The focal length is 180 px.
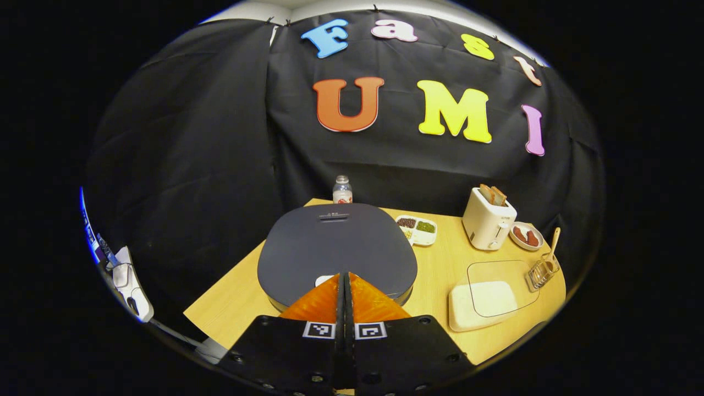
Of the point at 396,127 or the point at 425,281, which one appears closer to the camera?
the point at 425,281

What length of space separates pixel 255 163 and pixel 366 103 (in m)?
0.611

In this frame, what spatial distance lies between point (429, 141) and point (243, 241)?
1.066 m

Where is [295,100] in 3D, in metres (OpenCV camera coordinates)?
(-0.278, -0.551, 0.699)

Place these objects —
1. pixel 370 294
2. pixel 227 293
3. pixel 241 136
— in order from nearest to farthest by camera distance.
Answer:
pixel 370 294 < pixel 227 293 < pixel 241 136

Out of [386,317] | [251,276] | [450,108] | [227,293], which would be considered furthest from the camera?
[450,108]

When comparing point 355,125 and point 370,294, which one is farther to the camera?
point 355,125

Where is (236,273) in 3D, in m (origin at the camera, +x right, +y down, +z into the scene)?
(-0.307, 0.224, 0.351)

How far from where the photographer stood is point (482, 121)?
0.552 meters

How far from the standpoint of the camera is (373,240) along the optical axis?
0.740ft

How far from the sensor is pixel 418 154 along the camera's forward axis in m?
0.701

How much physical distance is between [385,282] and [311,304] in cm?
10.0

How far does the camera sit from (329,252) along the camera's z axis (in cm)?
20.4

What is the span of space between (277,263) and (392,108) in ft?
2.473

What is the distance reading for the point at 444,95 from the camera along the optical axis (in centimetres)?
56.1

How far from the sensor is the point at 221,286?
292mm

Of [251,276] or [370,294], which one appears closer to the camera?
[370,294]

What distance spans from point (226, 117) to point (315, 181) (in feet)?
1.941

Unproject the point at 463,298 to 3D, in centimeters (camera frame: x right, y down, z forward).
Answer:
(22.6, 22.8, 24.6)

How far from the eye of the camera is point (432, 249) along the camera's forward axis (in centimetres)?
46.8

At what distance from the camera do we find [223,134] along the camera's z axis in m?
0.575

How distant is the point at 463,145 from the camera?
627 mm

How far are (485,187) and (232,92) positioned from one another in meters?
1.155
